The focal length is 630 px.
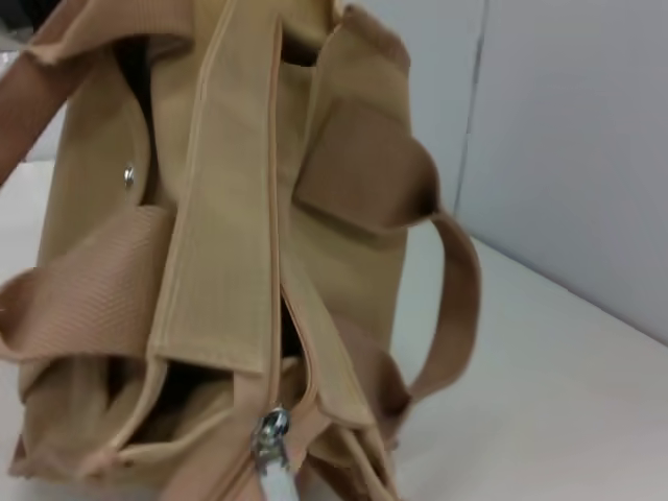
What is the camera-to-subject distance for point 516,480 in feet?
1.298

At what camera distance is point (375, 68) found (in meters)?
0.317

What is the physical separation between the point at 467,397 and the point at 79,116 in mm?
328

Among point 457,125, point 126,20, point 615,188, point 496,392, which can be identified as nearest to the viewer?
point 126,20

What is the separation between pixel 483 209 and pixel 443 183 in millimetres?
72

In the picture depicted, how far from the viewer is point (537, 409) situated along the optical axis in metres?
0.459

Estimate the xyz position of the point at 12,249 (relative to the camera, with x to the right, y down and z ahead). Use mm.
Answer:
(-326, -2, 634)

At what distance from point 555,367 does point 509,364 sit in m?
0.037

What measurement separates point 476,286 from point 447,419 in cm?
12.6

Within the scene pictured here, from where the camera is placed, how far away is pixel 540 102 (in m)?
0.625

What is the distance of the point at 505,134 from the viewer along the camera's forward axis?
26.36 inches

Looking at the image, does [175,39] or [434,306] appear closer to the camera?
[175,39]

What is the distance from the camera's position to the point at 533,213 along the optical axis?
0.658m

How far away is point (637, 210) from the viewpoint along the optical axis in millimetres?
561

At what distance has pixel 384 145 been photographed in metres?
0.321

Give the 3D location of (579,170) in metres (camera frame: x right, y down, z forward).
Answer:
(0.226, -0.077, 0.602)

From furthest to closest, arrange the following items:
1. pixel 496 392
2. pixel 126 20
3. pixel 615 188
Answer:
pixel 615 188 → pixel 496 392 → pixel 126 20

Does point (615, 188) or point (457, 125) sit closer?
point (615, 188)

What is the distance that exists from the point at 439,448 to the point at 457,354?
0.083 metres

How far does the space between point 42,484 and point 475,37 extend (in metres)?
0.577

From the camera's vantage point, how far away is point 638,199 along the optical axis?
1.831ft

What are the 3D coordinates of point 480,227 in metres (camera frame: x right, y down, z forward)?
(0.161, -0.029, 0.728)
